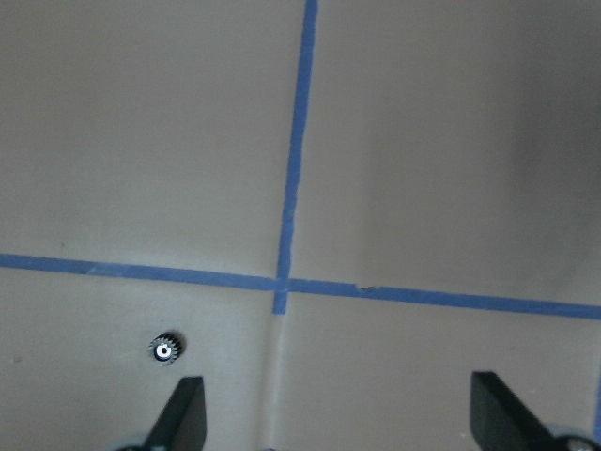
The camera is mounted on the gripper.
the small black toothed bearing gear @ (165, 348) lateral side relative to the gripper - left
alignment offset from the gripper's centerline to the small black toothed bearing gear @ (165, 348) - left 11.3 cm / down 5.0 cm
